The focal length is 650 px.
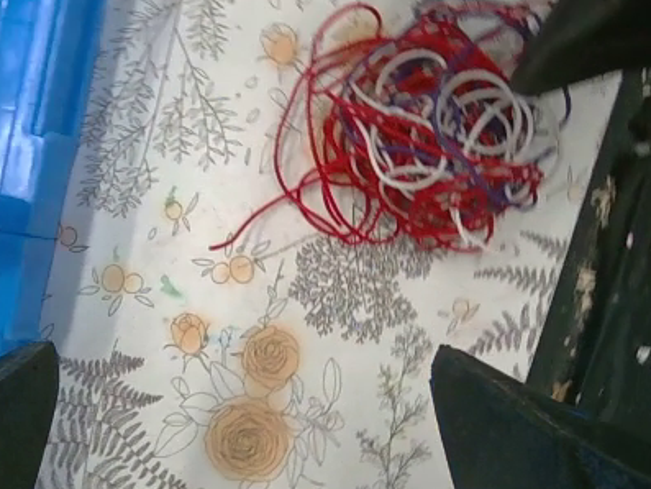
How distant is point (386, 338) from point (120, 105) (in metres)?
0.165

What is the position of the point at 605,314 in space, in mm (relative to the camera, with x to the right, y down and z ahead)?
(129, 33, 311)

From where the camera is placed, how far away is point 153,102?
0.298m

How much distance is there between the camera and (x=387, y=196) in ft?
0.893

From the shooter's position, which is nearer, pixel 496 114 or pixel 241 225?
pixel 496 114

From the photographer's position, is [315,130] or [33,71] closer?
[33,71]

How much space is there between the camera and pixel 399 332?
11.80 inches

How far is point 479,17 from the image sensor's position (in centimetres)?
30.7

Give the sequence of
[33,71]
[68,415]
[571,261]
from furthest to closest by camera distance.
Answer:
1. [571,261]
2. [68,415]
3. [33,71]

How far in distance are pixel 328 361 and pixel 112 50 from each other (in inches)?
6.99

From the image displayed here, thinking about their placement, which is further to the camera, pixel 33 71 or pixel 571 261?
pixel 571 261

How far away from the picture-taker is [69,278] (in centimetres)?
29.3

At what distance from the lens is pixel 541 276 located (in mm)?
304

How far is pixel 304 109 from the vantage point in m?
0.302

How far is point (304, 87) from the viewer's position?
0.302 metres

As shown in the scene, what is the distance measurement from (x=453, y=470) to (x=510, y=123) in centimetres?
16.1

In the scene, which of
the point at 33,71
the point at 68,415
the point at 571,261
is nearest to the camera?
the point at 33,71

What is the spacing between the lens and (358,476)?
29.6cm

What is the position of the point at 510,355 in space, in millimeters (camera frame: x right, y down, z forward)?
(84, 51, 302)

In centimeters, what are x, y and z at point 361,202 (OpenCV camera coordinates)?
(1.6, -1.9, 30.1)

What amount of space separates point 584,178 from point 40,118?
0.237 metres

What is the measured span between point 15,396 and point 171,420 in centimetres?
18.5

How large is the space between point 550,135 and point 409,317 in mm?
104
